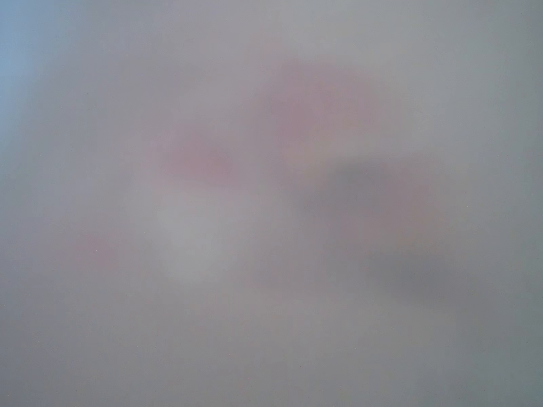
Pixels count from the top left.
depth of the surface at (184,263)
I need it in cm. Approximately 11.7 centimeters.
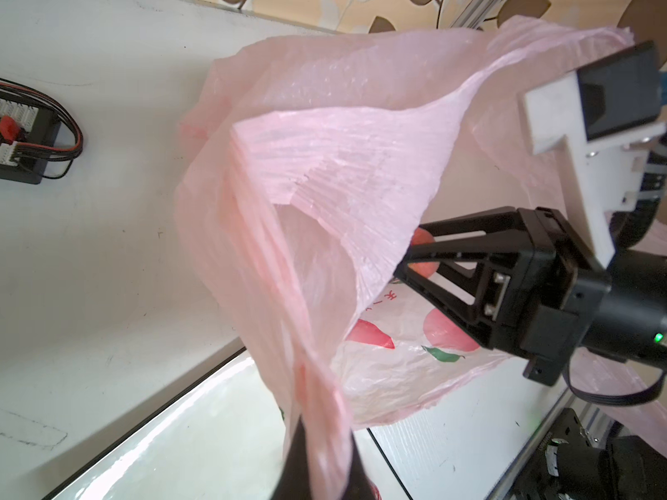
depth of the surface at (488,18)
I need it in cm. Approximately 64.0 centimeters.
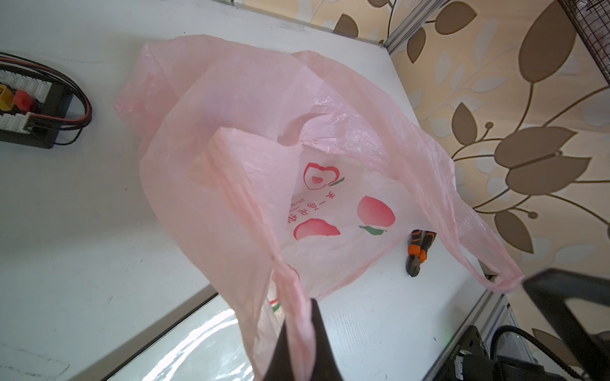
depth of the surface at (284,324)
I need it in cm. Approximately 7.6 centimeters.
